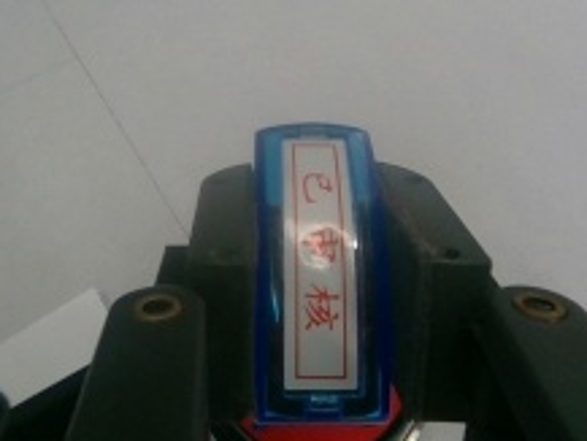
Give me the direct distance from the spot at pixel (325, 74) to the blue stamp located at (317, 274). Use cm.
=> 15.4cm
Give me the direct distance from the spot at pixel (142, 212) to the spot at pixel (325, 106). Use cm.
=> 7.9cm
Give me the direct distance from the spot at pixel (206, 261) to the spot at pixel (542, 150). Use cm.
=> 17.4cm
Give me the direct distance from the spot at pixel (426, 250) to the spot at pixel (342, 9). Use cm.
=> 18.9cm
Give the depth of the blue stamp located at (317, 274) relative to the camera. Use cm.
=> 8.9cm
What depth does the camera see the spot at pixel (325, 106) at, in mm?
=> 222mm
